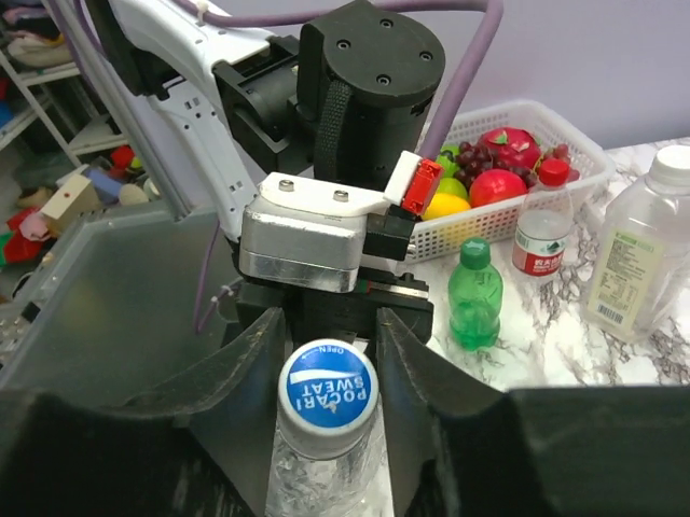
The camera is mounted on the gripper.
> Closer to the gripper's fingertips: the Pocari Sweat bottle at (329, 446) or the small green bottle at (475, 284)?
Pocari Sweat bottle
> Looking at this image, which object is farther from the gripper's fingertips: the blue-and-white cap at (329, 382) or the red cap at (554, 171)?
red cap
